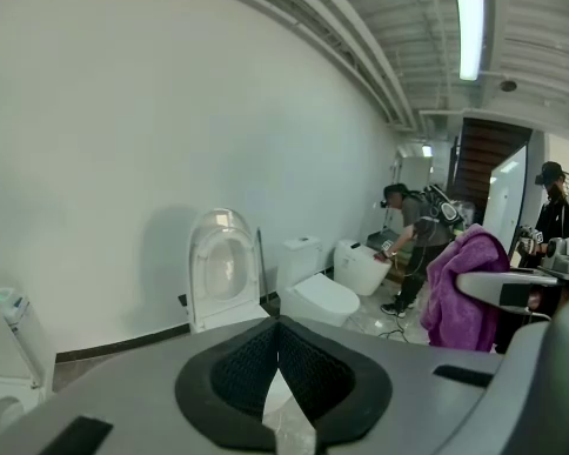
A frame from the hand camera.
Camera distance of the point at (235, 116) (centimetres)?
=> That's 110.0 cm.
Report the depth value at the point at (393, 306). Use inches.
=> It's 74.3 in away.
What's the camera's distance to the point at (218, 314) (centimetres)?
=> 86.9 cm or so.
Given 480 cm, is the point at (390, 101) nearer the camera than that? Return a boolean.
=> true
